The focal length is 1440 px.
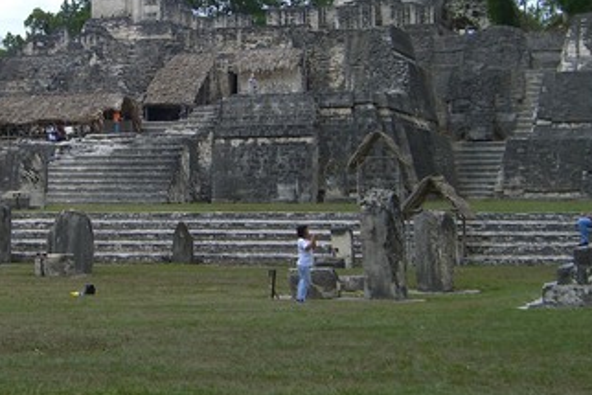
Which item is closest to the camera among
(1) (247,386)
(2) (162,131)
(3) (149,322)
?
(1) (247,386)

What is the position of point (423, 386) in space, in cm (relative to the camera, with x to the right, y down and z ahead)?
(79, 118, 916)

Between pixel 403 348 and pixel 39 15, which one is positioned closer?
pixel 403 348

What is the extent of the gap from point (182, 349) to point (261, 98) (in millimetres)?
21079

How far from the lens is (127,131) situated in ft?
118

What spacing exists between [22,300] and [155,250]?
25.6 feet

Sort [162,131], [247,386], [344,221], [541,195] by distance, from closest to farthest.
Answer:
[247,386] → [344,221] → [541,195] → [162,131]

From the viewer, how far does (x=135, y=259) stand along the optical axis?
23.1 m

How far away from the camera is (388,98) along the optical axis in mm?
31915

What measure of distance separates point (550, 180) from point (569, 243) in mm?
8524

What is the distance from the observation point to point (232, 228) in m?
23.6

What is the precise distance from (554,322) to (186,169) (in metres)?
19.8

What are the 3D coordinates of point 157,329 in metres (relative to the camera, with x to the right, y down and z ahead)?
(-1.19, 1.13, 12.26)

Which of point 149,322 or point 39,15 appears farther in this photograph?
point 39,15

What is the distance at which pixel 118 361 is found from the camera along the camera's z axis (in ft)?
33.5

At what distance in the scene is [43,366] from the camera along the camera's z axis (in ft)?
32.5

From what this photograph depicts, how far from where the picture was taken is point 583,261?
1359 cm

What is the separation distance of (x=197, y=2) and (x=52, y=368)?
56077 mm

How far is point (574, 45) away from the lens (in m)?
32.9

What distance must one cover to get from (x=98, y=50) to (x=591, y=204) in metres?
19.0

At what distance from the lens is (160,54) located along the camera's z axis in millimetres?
40435

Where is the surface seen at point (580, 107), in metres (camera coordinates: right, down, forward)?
(6.01, -1.92, 31.04)

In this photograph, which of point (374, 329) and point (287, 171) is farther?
point (287, 171)
